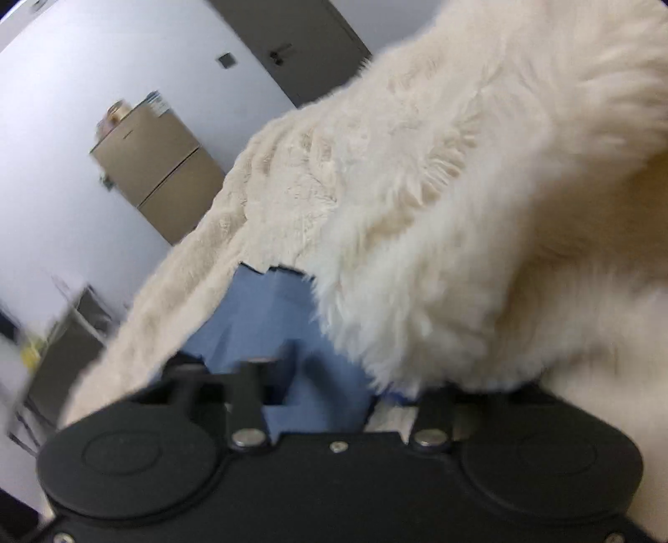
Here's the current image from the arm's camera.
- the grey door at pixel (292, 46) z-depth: 1.5 meters
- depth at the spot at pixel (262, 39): 1.4 meters
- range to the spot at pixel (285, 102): 1.6 meters
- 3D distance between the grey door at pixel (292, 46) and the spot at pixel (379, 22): 0.6 meters
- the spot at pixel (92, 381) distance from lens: 0.6 meters
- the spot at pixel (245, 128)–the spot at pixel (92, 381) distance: 1.4 meters
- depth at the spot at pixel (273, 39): 1.4 meters
